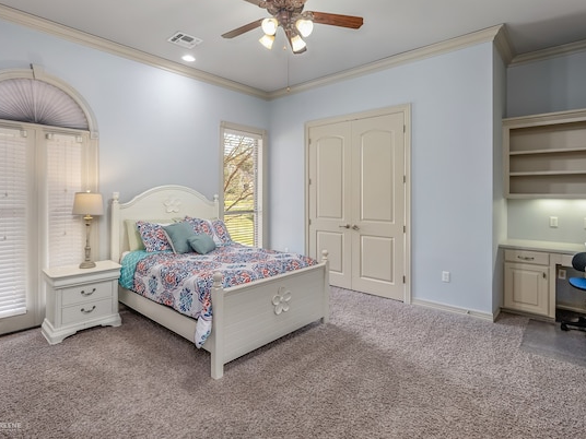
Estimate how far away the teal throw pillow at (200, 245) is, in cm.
356.8
